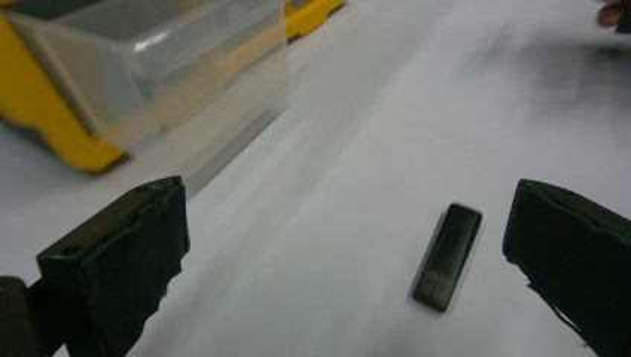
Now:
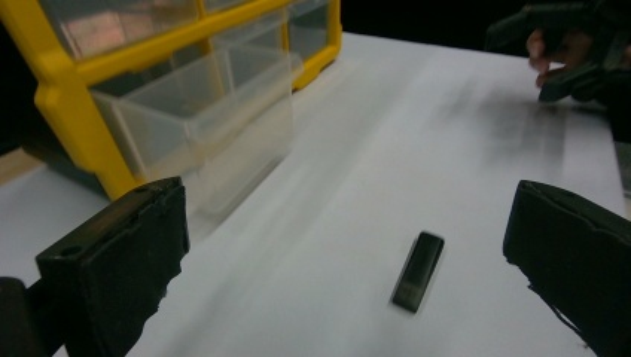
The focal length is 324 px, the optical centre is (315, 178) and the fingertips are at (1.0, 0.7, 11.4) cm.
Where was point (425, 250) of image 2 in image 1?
[457, 228]
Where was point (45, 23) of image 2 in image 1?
out of view
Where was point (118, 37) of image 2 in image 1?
out of view
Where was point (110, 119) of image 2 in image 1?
[38, 52]
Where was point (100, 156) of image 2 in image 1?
[32, 103]
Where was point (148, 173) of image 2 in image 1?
[107, 130]
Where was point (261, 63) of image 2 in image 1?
out of view
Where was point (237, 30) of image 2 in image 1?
out of view
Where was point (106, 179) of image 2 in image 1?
[48, 134]
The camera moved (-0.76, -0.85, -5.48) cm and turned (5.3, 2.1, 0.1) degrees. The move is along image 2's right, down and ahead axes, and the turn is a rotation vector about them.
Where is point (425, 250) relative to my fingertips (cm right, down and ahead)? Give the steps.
In image 1: (457, 228)
Lens distortion: small
With the camera's turn undone = (457, 228) rotated by (-5.3, -2.1, -0.1) degrees = (446, 258)
Disparity in x = 446 − 425 = 21 px
Pixels from centre = 446 − 315 = 131 px
Depth = (focal length × move right − pixels from centre × move ahead) ÷ disparity = (324 × (-0.76) − 131 × (-5.48)) ÷ 21 = (-246.24 − (-717.88)) ÷ 21 = 471.64 ÷ 21 = 22.5 cm
Right of the camera = (x − centre x) × depth ÷ focal length = (425 − 315) × 22.5 ÷ 324 = 7.6 cm
Down from the camera = (y − centre y) × depth ÷ focal length = (250 − 178) × 22.5 ÷ 324 = 5.0 cm
Offset = (right, down, depth) − fingertips = (7.6, 5.0, 22.5) − (1.0, 0.7, 11.4) = (6.6, 4.3, 11.1) cm
Is that point where the fingertips would close? no
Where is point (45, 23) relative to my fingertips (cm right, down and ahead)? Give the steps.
In image 1: out of view, so can't triangulate
Depth by eye ≈ 18.0 cm
Right of the camera ≈ -15.2 cm
Down from the camera ≈ -8.7 cm
Offset = (right, down, depth) − fingertips = (-15.2, -8.7, 18.0) − (1.0, 0.7, 11.4) = (-16.2, -9.4, 6.6) cm
Is that point where the fingertips would close? no
